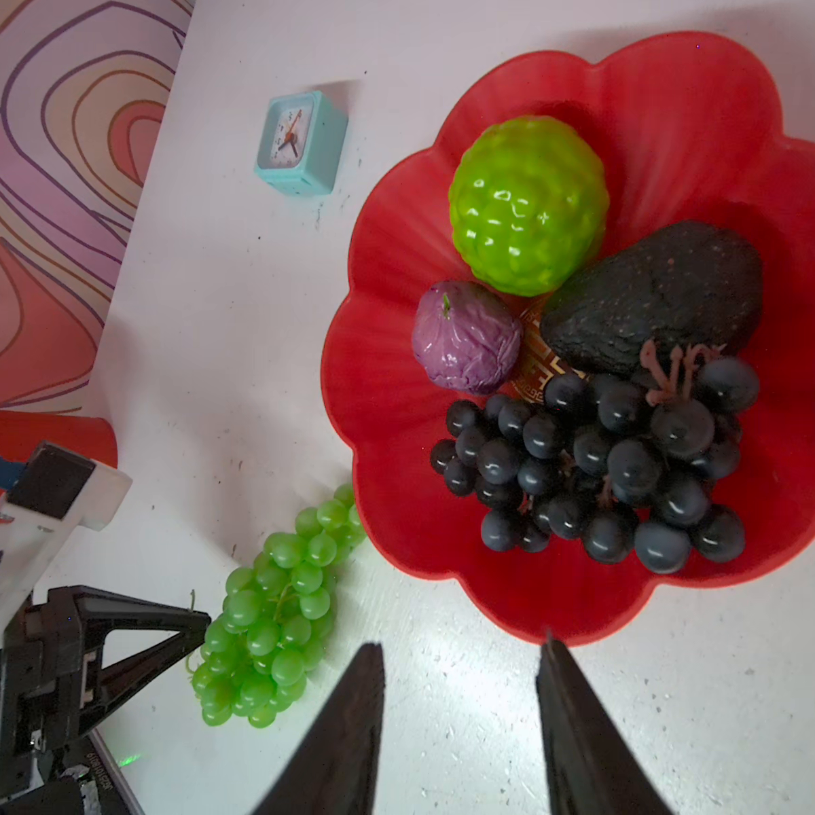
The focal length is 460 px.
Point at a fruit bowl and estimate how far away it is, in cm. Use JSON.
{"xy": [674, 109], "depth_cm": 20.6}
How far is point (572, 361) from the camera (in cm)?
21.9
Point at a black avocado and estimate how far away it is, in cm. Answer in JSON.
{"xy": [678, 290], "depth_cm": 18.3}
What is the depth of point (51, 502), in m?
0.246
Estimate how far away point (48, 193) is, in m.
0.498
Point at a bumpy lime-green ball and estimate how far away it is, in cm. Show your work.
Location: (529, 196)
Edge pixels: (476, 141), (578, 267)
Size in pixels = √((578 - 476)² + (267 - 141)²) = 162 px
Physical size ≈ 7.4 cm
Depth = focal length × physical size / size in pixels = 460 × 7.4 / 162 = 21.0 cm
